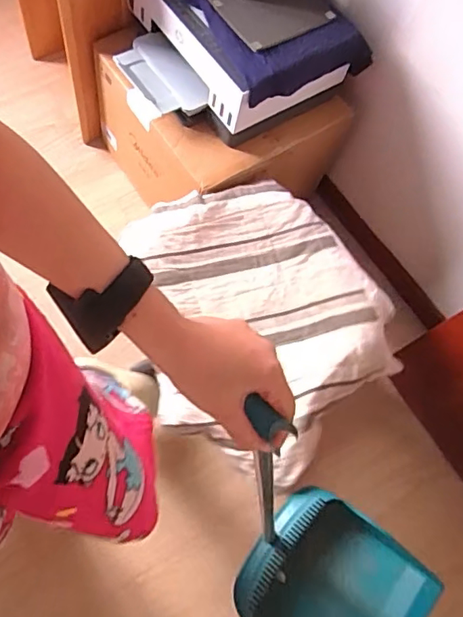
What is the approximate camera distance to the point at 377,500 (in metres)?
1.388

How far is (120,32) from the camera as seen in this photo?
114.6 centimetres

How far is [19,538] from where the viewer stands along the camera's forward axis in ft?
4.058

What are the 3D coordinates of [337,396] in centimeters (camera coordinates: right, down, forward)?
(17.3, 13.2, 100.0)

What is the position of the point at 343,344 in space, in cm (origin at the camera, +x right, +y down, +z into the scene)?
(19.3, 4.7, 102.7)

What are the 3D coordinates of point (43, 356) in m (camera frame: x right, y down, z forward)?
(-0.183, 0.039, 0.510)

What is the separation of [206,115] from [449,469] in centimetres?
98.1

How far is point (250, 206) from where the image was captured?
1.085 metres

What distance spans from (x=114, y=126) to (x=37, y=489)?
3.262 ft

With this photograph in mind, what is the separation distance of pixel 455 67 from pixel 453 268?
0.543 metres

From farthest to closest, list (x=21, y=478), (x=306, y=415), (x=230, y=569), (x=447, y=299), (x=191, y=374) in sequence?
(x=447, y=299), (x=230, y=569), (x=306, y=415), (x=21, y=478), (x=191, y=374)

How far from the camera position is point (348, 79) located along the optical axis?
3.721 feet

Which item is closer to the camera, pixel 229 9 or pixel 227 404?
pixel 227 404

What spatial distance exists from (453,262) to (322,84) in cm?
58.9

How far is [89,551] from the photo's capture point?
1.253 meters

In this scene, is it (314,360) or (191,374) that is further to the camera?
(314,360)

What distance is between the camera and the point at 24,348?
1.640 feet

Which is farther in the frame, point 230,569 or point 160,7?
point 230,569

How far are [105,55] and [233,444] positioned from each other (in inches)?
35.02

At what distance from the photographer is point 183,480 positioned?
4.361ft

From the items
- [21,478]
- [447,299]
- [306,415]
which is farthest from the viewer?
[447,299]

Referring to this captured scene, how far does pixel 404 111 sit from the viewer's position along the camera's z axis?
1165mm

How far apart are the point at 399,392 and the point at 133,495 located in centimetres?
87.0
